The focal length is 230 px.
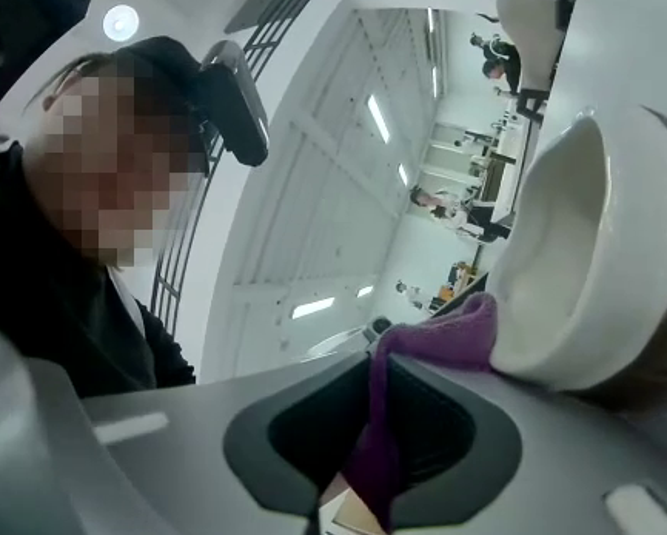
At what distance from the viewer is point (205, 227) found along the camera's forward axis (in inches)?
74.19

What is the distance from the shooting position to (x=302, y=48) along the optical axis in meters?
1.55

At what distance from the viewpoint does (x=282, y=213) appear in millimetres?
2388

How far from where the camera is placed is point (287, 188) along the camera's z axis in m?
2.31

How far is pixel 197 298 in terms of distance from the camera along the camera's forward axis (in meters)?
1.95

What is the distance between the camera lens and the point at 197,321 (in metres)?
1.98

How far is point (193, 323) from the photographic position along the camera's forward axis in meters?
2.00

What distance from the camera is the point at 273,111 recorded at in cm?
163.5

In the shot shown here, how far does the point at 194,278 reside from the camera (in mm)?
1952
